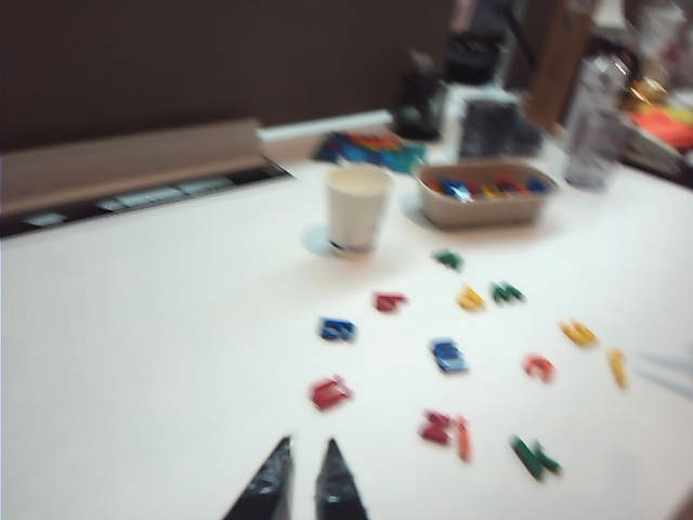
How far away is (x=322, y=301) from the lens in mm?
468

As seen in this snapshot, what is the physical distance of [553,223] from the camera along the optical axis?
2.116 ft

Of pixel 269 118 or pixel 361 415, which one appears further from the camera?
pixel 269 118

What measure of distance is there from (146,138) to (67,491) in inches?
18.12

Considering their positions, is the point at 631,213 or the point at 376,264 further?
the point at 631,213

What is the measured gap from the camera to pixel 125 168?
24.93 inches

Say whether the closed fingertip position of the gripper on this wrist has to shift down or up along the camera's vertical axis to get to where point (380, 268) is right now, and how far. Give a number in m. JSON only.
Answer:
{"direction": "up", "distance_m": 0.031}

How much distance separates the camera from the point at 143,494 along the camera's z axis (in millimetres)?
300

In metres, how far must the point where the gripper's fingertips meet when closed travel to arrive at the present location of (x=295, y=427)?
0.268

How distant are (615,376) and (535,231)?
24.6 cm

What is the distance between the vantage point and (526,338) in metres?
0.451

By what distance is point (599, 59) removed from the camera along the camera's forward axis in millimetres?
689

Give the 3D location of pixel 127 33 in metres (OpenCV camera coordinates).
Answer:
(-0.274, -0.274, 0.593)

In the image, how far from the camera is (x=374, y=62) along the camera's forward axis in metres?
0.840

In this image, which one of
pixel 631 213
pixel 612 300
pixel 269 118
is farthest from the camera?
pixel 269 118

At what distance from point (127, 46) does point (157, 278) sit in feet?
1.039

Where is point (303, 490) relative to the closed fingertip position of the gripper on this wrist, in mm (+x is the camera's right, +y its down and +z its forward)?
(-23, 106, 216)

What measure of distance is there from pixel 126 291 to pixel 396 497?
0.303 m

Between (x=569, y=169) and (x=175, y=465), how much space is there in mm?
680

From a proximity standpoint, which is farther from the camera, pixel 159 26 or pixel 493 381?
pixel 159 26

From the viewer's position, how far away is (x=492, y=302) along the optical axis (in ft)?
1.613

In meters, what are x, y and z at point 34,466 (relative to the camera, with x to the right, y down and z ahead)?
(-0.201, 0.128, 0.308)

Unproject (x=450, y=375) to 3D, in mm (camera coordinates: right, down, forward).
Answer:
(78, 94, 404)

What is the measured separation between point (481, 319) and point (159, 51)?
0.513 meters

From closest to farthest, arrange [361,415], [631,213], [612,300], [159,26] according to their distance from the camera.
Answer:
[361,415] < [612,300] < [159,26] < [631,213]

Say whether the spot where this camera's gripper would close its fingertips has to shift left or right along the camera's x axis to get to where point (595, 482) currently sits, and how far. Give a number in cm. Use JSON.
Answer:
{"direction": "right", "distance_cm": 17.1}

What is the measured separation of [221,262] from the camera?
0.507 m
